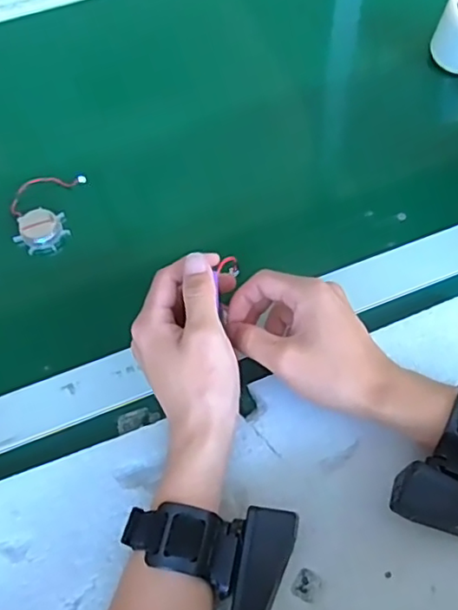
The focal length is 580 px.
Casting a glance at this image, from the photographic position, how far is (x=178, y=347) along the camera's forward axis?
351 millimetres

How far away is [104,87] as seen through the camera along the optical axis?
0.902m

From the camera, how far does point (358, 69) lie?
0.836m

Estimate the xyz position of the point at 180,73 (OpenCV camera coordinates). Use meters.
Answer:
(-0.067, -0.345, 0.905)

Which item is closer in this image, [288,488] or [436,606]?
[436,606]

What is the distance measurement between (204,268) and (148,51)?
62.9 cm

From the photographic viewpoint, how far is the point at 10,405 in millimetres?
428

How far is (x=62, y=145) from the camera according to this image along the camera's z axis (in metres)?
0.919

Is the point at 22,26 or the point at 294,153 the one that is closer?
the point at 22,26

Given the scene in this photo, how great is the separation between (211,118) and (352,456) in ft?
2.257

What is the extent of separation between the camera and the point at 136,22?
2.839 feet

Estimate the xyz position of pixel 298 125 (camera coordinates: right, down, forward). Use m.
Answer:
(0.113, -0.277, 0.916)

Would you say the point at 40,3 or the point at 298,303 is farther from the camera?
the point at 40,3

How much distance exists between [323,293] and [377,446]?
0.111 m

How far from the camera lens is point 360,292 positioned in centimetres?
49.1

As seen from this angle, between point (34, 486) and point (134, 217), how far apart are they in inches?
25.60

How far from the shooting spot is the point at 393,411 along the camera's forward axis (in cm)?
34.2

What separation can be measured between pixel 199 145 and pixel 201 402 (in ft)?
2.239

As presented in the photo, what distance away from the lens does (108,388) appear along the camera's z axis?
1.411 ft

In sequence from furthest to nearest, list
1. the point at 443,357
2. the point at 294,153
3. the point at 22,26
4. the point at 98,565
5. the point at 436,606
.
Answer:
the point at 294,153 → the point at 22,26 → the point at 443,357 → the point at 98,565 → the point at 436,606

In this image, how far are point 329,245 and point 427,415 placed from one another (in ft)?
2.176

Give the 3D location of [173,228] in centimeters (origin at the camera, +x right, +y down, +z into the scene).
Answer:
(-8.7, -12.5, 99.3)

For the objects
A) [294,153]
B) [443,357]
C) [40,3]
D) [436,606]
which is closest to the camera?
[436,606]
